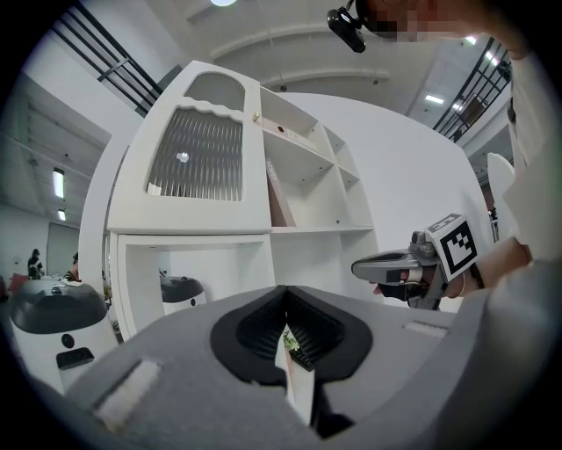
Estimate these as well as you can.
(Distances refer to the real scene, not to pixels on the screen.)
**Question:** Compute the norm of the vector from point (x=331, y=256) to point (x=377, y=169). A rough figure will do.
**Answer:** ~0.65 m

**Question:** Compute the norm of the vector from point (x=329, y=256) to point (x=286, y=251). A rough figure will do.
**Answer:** ~0.30 m

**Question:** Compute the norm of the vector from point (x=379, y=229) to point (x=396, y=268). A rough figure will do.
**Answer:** ~0.68 m

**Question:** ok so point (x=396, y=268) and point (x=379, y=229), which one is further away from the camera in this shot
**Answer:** point (x=379, y=229)

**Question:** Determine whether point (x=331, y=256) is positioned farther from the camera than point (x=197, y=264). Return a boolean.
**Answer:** false

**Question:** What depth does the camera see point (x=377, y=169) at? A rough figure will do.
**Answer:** ~0.71 m

